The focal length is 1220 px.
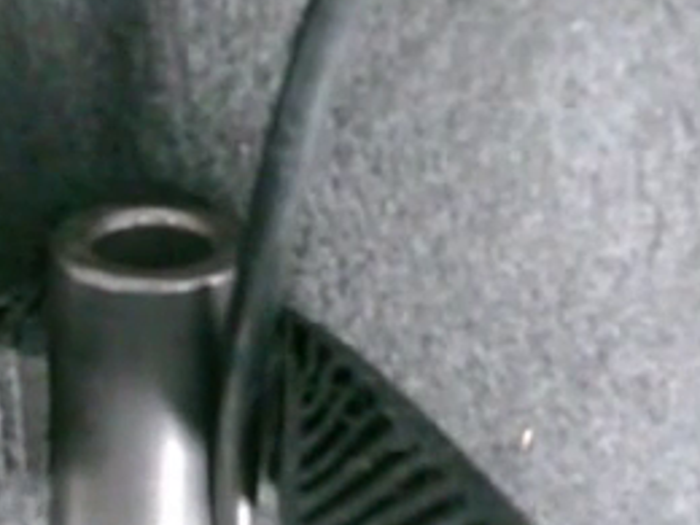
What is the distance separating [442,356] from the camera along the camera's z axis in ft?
0.632

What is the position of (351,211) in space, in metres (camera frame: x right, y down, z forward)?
(0.000, -0.007, 0.182)

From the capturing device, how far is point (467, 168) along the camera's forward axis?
18.1cm

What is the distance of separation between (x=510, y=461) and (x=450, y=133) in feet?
0.181

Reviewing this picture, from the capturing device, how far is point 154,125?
17.2cm

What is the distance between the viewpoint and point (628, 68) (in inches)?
6.97

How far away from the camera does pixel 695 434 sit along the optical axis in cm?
20.2

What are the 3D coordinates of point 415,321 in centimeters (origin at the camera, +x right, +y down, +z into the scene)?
(1.0, 0.9, 19.0)

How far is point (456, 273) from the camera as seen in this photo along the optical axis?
18.7cm

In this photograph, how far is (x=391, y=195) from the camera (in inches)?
7.14

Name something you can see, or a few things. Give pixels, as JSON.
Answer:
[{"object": "upright sleeve", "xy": [138, 434]}]

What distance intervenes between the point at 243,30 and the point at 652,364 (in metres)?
0.081

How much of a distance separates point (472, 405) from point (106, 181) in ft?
0.219

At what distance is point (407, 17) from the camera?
0.560ft

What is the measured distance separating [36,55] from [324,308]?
58 millimetres
